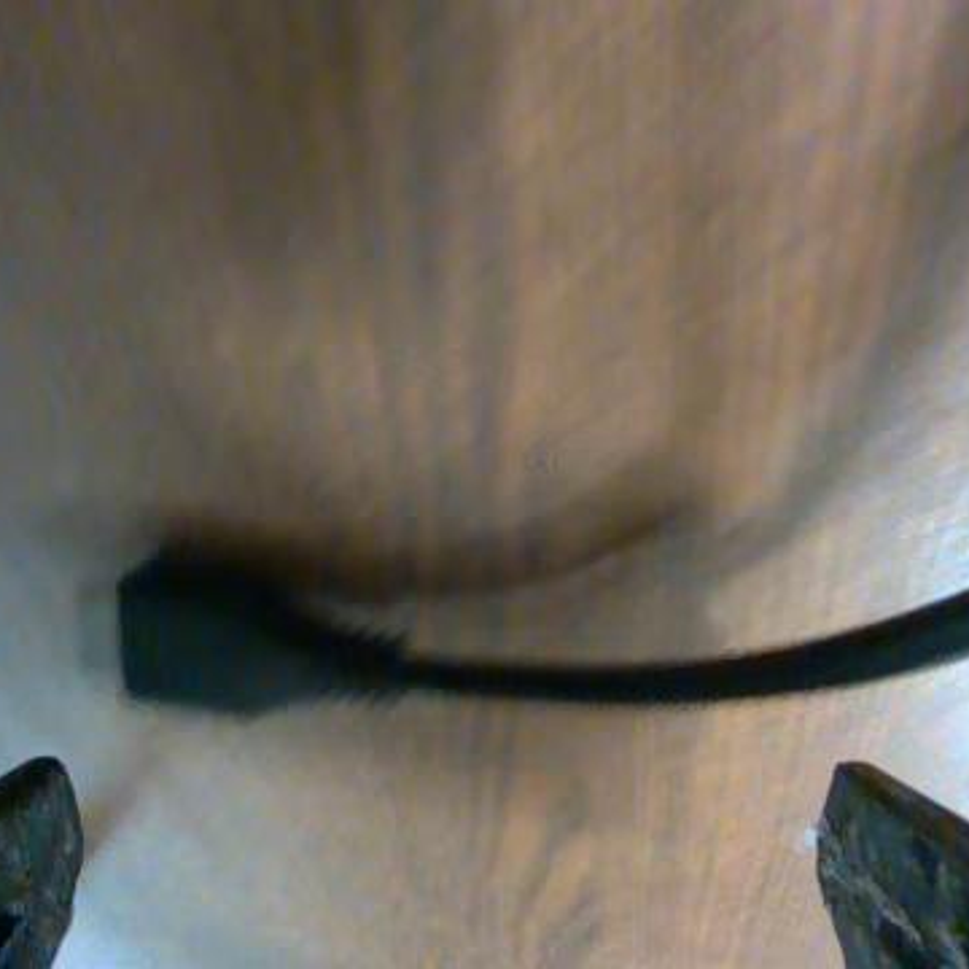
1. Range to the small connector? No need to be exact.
about 132 millimetres
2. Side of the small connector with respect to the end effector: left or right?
left
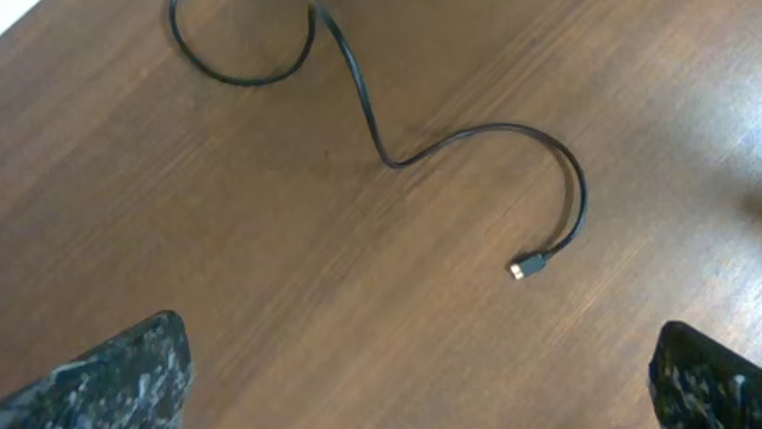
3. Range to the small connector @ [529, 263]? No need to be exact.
about 472 millimetres
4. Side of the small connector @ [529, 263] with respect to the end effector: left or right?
right
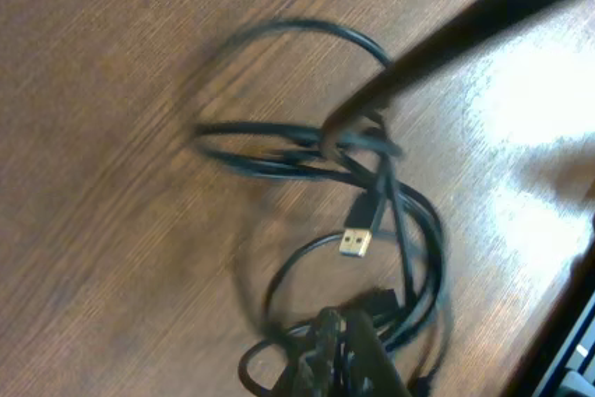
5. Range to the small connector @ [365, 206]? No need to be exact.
about 347 millimetres
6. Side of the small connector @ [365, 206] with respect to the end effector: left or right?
right
